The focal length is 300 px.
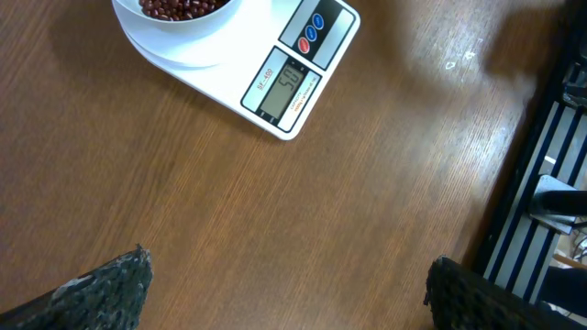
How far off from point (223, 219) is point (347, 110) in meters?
0.17

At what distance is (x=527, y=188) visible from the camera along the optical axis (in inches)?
11.92

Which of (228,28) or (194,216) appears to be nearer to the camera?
(228,28)

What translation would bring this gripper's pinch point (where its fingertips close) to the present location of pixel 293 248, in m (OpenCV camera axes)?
(0.001, 0.049, 0.202)

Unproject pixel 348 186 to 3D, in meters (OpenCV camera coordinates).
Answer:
(0.056, 0.021, 0.305)

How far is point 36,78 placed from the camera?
28.9 centimetres

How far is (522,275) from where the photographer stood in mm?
297

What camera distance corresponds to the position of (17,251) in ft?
0.91

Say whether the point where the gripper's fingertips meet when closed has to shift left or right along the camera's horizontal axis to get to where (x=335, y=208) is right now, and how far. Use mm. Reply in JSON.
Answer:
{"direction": "right", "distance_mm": 43}

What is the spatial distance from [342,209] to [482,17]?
0.877ft

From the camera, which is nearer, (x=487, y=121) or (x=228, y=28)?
(x=228, y=28)

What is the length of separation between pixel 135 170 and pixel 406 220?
0.28 metres

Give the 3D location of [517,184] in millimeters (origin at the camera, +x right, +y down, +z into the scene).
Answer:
(231, 20, 304)

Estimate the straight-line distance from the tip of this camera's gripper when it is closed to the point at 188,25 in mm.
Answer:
207

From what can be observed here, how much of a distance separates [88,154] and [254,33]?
19.9 cm

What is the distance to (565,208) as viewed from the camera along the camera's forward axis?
0.917ft

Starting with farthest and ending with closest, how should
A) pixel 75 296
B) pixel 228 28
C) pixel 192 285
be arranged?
1. pixel 192 285
2. pixel 228 28
3. pixel 75 296

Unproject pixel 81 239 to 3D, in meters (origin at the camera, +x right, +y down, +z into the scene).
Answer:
(-0.204, 0.071, 0.282)

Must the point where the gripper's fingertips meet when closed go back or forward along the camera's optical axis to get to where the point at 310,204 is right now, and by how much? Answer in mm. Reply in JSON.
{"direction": "forward", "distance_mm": 206}

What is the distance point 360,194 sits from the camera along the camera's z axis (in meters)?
0.31

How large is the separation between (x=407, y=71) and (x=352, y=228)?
177 millimetres

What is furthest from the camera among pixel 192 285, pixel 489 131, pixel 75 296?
pixel 489 131

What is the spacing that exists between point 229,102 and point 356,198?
0.16 metres

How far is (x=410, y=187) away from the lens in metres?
0.31

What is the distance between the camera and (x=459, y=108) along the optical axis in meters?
0.32

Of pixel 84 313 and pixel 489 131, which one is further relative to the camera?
pixel 489 131

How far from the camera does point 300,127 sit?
0.29 metres
